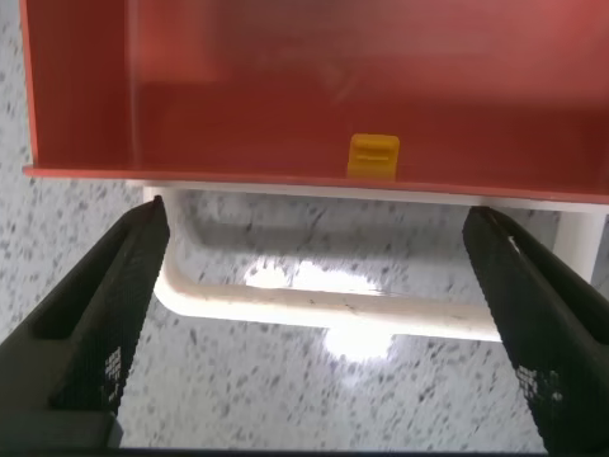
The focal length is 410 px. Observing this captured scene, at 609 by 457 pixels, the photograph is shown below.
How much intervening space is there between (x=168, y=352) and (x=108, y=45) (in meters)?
0.14

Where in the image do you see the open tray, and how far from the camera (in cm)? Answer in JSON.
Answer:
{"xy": [324, 88], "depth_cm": 16.3}

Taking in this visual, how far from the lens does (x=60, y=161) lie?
12.0 cm

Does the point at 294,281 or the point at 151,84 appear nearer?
the point at 151,84

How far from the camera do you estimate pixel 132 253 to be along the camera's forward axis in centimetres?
9.4

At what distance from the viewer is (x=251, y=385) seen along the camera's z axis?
0.20m

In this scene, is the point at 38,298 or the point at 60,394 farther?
the point at 38,298

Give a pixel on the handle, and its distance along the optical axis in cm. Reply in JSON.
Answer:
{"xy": [312, 305], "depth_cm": 17.2}

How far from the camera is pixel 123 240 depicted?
9.6cm

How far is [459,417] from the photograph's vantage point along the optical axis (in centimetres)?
19.8

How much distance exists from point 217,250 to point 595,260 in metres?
0.16

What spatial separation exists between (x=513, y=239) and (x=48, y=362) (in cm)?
10.3

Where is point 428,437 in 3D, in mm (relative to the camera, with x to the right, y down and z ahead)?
(60, 102, 202)

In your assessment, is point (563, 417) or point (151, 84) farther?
point (151, 84)

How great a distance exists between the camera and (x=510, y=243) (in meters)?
0.10

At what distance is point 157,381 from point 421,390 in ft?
0.42

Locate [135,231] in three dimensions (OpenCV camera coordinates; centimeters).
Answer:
(-4.2, 0.1, 9.9)

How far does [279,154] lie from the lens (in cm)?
16.7

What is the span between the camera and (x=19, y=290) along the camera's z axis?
7.60 inches
